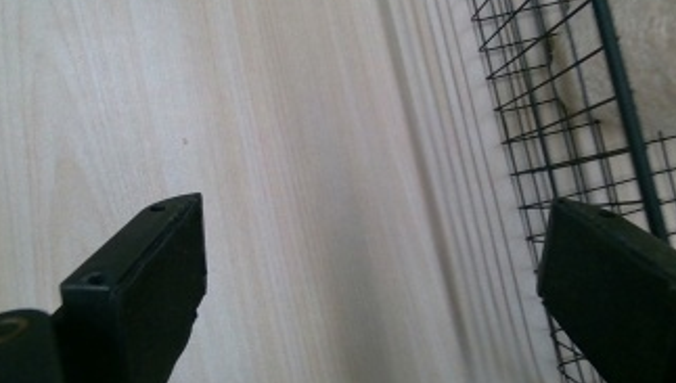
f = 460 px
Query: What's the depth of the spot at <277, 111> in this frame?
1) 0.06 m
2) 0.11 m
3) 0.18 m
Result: 3
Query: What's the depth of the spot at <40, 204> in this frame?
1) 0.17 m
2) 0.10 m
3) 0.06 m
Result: 1
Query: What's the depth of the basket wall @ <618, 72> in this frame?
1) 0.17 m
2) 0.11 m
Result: 2
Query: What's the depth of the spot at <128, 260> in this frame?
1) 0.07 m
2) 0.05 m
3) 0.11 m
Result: 1
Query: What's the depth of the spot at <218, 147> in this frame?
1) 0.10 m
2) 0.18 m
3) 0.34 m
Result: 2
